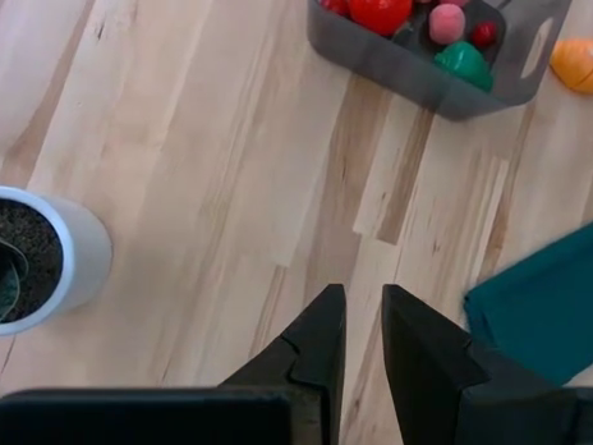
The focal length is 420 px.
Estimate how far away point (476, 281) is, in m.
0.397
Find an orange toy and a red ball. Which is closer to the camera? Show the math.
Orange toy: at (583, 59), depth ≈ 39.3 cm
Red ball: at (385, 23), depth ≈ 35.0 cm
Depths: 35.0 < 39.3
Closer: red ball
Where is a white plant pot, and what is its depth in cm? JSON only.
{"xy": [83, 237], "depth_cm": 29.0}
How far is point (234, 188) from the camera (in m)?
0.359
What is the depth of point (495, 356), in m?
0.068
